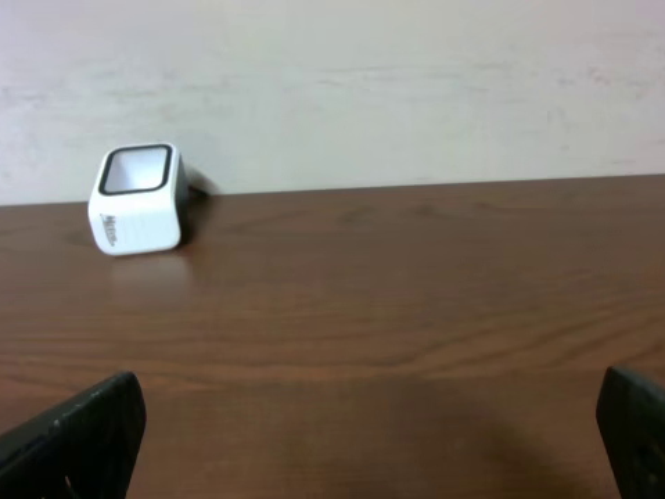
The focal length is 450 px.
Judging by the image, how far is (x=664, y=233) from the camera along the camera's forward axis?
0.450 metres

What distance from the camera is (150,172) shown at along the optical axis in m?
0.514

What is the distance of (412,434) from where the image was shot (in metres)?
0.276

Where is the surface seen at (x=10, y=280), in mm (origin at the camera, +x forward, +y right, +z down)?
(487, -332, 32)

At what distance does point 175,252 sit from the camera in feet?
1.656

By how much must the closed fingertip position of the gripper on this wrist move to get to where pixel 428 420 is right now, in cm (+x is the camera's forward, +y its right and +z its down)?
(18.9, 5.5, 7.5)

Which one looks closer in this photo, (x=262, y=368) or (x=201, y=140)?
(x=262, y=368)

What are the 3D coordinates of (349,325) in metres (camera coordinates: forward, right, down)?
(0.373, 0.015, 0.062)

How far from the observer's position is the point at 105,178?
51.0 centimetres

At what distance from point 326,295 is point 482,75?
33.4 cm

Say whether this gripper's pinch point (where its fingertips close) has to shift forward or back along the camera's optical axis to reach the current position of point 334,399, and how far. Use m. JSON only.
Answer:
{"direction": "forward", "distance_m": 0.212}

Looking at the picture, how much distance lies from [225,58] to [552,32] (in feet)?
1.253

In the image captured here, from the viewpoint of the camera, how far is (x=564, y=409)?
0.278m

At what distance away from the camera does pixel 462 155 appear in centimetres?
57.9

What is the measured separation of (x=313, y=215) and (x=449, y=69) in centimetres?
23.9

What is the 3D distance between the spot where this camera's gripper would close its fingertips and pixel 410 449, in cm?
19.6

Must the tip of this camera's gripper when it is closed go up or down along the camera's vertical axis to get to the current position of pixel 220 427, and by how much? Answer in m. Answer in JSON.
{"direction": "down", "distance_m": 0.081}

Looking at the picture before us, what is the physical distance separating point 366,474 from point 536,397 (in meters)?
0.125

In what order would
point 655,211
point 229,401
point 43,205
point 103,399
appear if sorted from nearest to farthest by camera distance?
point 103,399 < point 229,401 < point 655,211 < point 43,205

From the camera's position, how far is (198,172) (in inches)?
23.87

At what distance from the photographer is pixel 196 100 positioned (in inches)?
21.91

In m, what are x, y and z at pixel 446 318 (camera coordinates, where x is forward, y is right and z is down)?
(0.368, 0.095, 0.057)

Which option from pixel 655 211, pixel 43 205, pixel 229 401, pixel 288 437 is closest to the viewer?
pixel 288 437

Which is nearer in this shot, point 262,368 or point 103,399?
point 103,399

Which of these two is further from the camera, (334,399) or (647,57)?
(647,57)

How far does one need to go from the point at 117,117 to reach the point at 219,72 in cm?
14.3

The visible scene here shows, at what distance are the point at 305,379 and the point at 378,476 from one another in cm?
9.2
